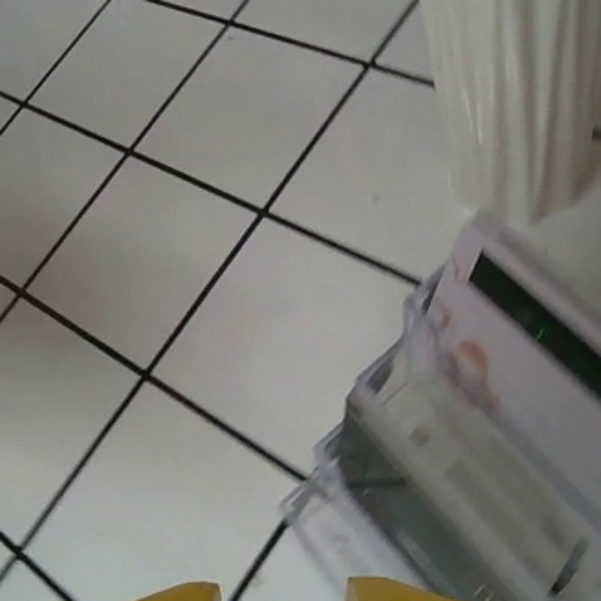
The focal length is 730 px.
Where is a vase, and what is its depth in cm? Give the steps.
Position in the image: (517, 50)
Edge pixels: (433, 64), (600, 64)
Apparent size = 600 - 433 = 167 px
Physical size ≈ 5.5 cm
Distance = focal length · physical size / apparent size = 730 · 5.5 / 167 = 24.0 cm
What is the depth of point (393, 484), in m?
0.23
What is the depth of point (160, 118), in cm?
41.3
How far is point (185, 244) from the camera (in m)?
0.37
